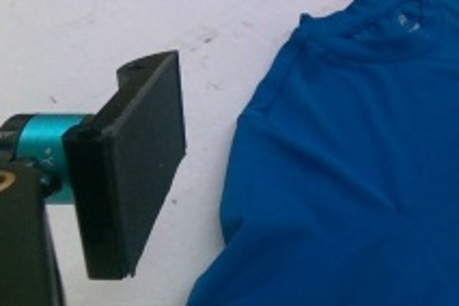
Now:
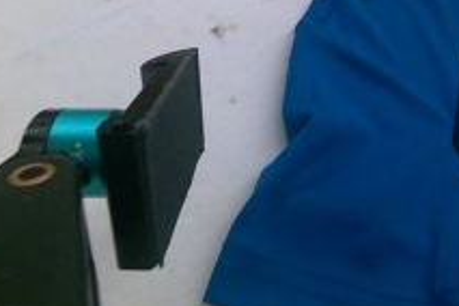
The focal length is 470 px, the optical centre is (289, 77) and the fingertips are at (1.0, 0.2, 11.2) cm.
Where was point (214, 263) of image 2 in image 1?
out of view
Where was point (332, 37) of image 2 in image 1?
[275, 127]
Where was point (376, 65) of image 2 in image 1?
[316, 155]
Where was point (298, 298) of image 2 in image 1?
out of view
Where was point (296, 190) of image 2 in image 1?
[231, 298]
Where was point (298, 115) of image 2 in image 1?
[232, 219]
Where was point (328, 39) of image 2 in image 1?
[270, 130]
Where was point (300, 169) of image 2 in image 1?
[235, 275]
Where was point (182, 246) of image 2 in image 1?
out of view
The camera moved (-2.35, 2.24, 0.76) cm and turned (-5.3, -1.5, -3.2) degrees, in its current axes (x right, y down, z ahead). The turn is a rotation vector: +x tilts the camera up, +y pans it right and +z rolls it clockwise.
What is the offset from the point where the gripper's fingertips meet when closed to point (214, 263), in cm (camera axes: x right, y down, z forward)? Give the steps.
Same point in image 1: out of view, so can't triangulate
Estimated depth ~ 15.6 cm
Right of the camera = (x - centre x) * depth / focal length = (214 - 289) * 15.6 / 470 = -2.5 cm
Down from the camera = (y - centre y) * depth / focal length = (263 - 77) * 15.6 / 470 = 6.2 cm
From the fingertips = (right, down, depth) - fingertips = (-2.5, 6.2, 15.6) - (1.0, 0.2, 11.2) = (-3.5, 6.0, 4.4) cm
Between the fingers? no
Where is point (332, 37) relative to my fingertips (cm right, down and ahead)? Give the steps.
Same point in image 1: (275, 127)
Lens distortion: small
Without the rotation = (275, 127) rotated by (5.3, 1.5, 3.2) degrees = (286, 83)
Parallax in x = 286 - 332 = -46 px
Pixels from centre = 286 - 289 = -3 px
Depth = (focal length * move right - pixels from centre * move ahead) / parallax = (470 * (-2.35) - (-3) * 0.76) / (-46) = (-1104.5 - (-2.28)) / (-46) = -1102.22 / (-46) = 24.0 cm
Right of the camera = (x - centre x) * depth / focal length = (332 - 289) * 24.0 / 470 = 2.2 cm
Down from the camera = (y - centre y) * depth / focal length = (37 - 77) * 24.0 / 470 = -2.0 cm
From the fingertips = (right, down, depth) - fingertips = (2.2, -2.0, 24.0) - (1.0, 0.2, 11.2) = (1.2, -2.2, 12.8) cm
Between the fingers? no
